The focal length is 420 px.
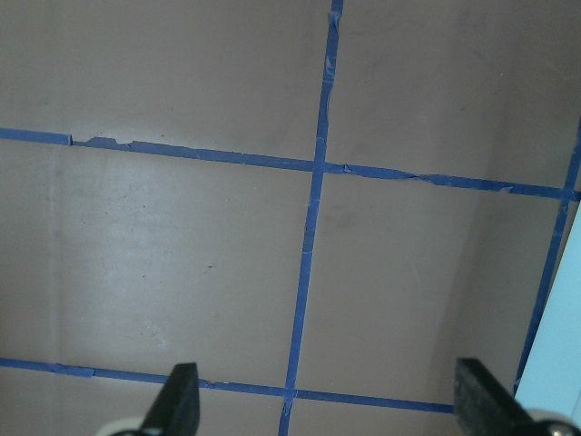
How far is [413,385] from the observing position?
43.9 centimetres

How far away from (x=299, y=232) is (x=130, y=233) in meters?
0.164

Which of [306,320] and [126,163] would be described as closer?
[126,163]

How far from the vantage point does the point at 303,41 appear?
37.0 cm

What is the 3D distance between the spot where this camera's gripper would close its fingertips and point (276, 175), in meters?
0.257

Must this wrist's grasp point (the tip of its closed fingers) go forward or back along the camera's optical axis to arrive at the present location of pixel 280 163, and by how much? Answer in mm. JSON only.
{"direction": "forward", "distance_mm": 234}

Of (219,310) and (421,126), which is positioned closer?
(421,126)

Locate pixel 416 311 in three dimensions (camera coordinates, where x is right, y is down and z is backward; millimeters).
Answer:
(121, 97, -422)

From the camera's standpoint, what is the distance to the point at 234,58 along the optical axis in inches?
14.73

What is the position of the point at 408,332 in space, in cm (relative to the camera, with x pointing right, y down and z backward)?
(11.5, 12.0, -42.7)

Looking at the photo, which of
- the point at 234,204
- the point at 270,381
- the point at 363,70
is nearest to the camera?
the point at 363,70

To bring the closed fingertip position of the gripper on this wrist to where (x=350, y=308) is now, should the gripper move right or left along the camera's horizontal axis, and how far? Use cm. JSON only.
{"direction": "right", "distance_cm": 4.4}

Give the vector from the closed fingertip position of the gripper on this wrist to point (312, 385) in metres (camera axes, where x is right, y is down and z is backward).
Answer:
(0.007, 0.119, -0.281)

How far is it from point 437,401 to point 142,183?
37.4 centimetres

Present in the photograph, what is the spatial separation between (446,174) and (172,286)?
0.288m

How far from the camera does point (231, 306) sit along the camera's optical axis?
424 mm

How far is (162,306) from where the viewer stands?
1.392 feet

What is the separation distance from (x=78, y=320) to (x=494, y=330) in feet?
1.392

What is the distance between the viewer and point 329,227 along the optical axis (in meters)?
0.405

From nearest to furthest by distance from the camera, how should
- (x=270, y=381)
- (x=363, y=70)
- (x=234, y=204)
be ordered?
1. (x=363, y=70)
2. (x=234, y=204)
3. (x=270, y=381)

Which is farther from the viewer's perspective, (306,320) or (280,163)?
(306,320)

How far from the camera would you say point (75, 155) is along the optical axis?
15.49 inches

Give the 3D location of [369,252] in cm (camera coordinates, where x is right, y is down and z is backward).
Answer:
(7.2, 3.6, -41.0)

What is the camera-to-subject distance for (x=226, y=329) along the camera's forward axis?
42.9 centimetres

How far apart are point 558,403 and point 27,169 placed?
0.530 meters

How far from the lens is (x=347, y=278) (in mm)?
416

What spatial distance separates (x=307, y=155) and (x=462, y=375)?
0.279m
